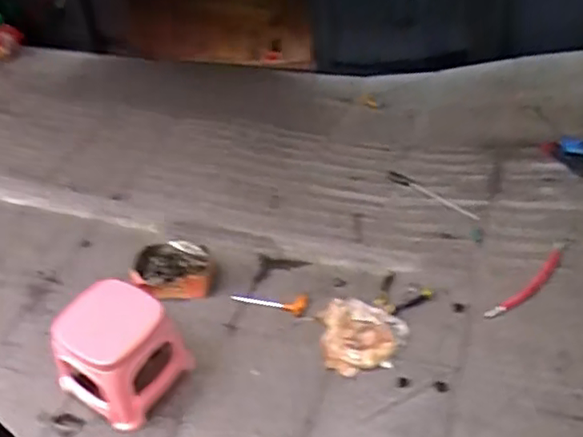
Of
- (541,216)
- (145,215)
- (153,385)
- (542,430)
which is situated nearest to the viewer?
(542,430)

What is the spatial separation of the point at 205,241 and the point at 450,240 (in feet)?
2.327

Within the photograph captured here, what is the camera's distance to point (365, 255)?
176.2cm

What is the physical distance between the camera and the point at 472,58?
2.524 meters

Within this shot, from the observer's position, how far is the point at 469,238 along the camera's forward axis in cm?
175.3

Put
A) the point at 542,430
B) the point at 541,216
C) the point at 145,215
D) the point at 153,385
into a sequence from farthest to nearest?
the point at 145,215, the point at 541,216, the point at 153,385, the point at 542,430

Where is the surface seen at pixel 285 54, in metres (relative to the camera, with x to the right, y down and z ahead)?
(-0.027, -0.736, 2.857)

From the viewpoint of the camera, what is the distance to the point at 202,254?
5.928ft

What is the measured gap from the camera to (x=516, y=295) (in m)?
1.542

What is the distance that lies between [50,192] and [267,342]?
0.934m

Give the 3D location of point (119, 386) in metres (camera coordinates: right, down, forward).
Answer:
(-0.376, 0.367, 1.382)

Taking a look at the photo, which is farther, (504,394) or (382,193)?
(382,193)

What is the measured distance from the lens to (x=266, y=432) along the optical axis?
1.418 m

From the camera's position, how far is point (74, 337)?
1.379m

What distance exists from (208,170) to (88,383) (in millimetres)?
878

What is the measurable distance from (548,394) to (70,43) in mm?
2174

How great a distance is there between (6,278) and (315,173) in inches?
39.41

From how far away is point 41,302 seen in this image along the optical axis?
5.747 ft

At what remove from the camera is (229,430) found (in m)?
1.431

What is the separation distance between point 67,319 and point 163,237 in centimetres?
52.4

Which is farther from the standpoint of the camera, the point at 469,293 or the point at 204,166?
the point at 204,166

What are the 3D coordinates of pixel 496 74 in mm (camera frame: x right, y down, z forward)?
(719, -503, 2238)
